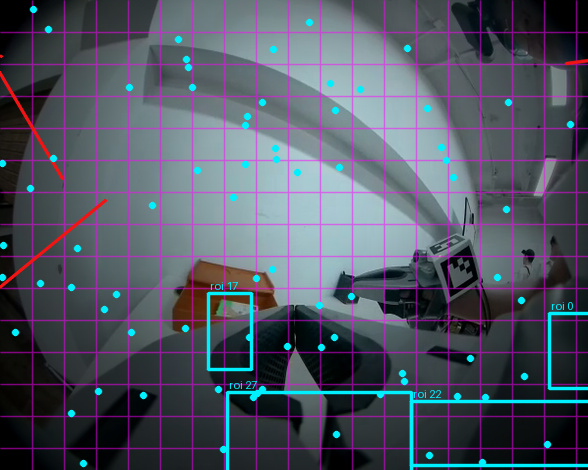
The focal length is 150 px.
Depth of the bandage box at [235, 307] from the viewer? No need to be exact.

Approximately 35 centimeters.

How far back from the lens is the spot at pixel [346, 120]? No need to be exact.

I'd estimate 50 centimeters.

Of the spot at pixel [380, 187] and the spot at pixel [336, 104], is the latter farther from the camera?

no

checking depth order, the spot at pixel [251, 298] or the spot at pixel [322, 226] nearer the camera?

The spot at pixel [251, 298] is nearer.

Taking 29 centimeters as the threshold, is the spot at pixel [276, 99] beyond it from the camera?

yes

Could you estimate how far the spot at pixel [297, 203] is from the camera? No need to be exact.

I'd estimate 59 centimeters.

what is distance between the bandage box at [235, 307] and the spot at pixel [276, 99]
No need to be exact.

Somewhere around 75 centimeters.

